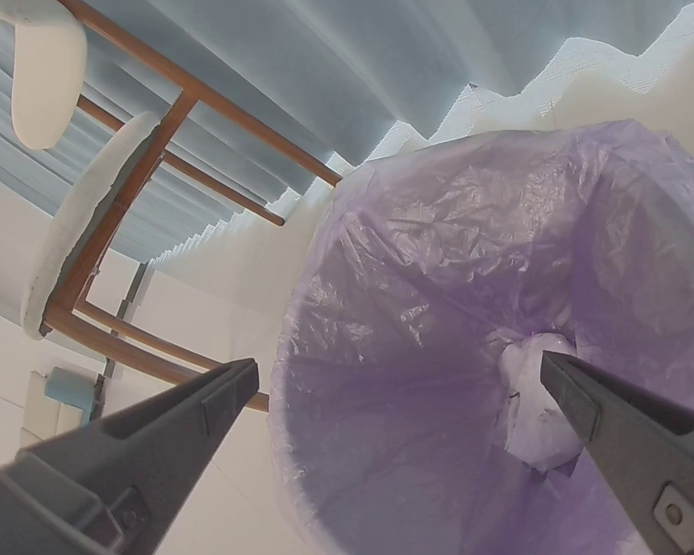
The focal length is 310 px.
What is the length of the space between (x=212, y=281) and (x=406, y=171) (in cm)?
114.4

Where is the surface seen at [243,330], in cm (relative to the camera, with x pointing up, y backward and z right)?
(-14.5, -84.0, -27.6)

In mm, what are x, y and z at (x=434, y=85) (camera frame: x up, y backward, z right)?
(320, -441, 141)

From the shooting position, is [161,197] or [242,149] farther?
[161,197]

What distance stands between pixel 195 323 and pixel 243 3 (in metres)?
1.061

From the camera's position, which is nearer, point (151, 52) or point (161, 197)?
point (151, 52)

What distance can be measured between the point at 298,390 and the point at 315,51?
0.556 m

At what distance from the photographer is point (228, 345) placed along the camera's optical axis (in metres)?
0.877

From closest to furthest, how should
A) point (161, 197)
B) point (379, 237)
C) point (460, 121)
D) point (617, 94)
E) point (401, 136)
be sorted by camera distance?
point (379, 237) → point (617, 94) → point (460, 121) → point (401, 136) → point (161, 197)

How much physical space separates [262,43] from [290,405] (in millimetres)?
552

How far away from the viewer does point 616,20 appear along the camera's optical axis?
21.7 cm

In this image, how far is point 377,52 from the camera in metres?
0.383

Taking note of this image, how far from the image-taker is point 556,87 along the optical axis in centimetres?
34.6

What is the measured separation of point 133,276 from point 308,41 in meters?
2.958

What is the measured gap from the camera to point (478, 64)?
36.6 centimetres

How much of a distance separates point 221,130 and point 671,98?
2.728 feet

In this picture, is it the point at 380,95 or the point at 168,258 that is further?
the point at 168,258

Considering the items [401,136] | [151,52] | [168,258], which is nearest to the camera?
[151,52]

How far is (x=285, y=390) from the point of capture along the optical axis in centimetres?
19.4

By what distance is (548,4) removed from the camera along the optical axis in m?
0.269

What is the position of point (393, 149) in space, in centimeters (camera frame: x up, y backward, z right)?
(26.8, -61.5, 9.5)

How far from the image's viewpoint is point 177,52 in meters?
0.504

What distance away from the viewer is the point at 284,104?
53.1 cm
